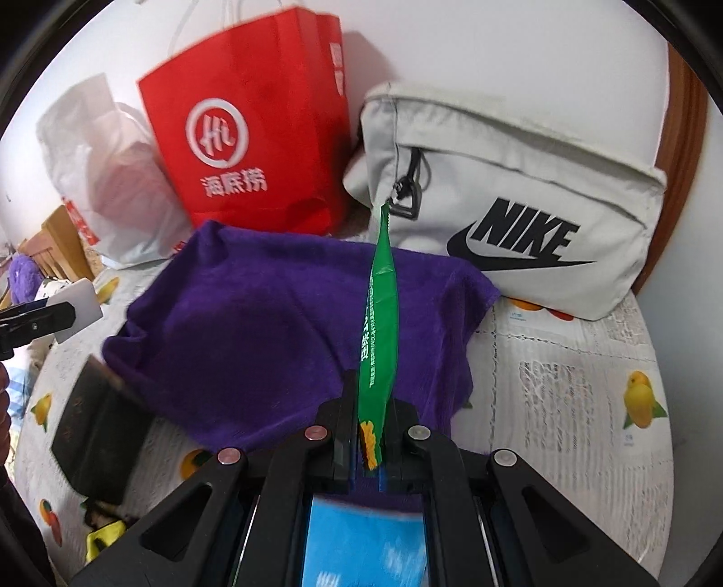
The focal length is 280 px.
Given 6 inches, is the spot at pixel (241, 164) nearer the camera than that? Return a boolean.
False
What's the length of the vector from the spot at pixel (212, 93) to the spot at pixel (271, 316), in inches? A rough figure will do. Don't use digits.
Ten inches
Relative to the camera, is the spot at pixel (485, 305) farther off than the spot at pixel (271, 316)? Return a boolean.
False
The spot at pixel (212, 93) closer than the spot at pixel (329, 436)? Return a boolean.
False
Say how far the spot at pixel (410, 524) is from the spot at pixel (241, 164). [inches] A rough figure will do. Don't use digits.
Thirteen inches
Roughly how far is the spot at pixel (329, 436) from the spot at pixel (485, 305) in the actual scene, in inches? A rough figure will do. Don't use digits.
Seven inches
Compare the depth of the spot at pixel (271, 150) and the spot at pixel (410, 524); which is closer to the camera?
The spot at pixel (410, 524)
